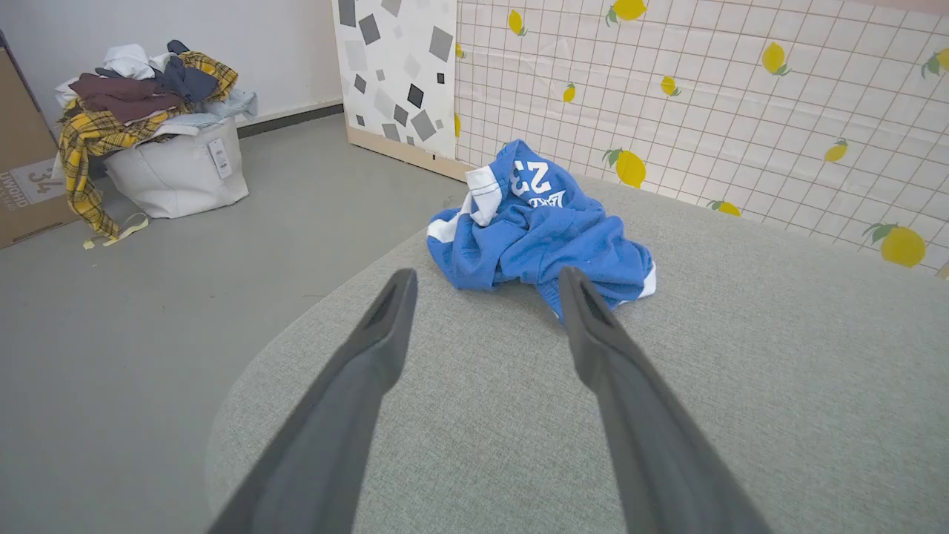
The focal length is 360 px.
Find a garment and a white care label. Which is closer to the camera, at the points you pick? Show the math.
Garment: pixel (528, 227), depth ≈ 29.6 cm
White care label: pixel (219, 154), depth ≈ 104.0 cm
Comparison: 29.6 < 104.0
Closer to the camera: garment
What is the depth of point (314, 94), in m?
1.75
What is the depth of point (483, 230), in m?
0.29
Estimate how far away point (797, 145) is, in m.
0.74
